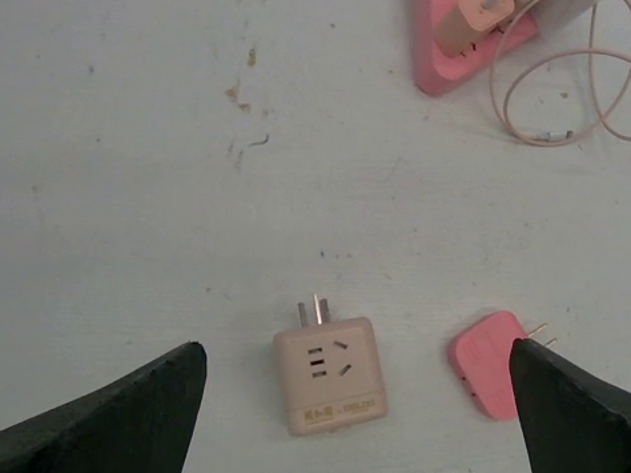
(1) I want a half-size crop that includes the pink plug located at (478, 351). Which half do I discard, right or left? Return JSON.
Solution: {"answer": "left"}
(2) If the robot pushed the beige cube adapter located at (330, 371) sideways toward the pink plug, would it push to the right or left, as seen by the camera? Return JSON.
Solution: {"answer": "right"}
